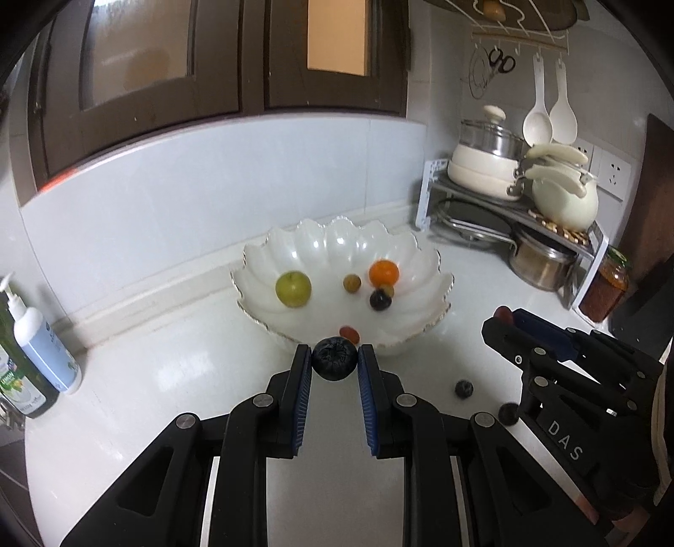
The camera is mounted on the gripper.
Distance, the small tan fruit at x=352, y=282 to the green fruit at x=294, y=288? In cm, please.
8.8 centimetres
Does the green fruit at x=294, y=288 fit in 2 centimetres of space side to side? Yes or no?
no
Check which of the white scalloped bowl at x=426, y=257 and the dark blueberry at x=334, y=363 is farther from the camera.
the white scalloped bowl
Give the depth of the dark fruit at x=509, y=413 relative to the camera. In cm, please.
20.4 centimetres
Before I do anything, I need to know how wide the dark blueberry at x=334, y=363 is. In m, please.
0.022 metres
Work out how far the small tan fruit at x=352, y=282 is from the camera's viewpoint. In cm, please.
36.9 centimetres
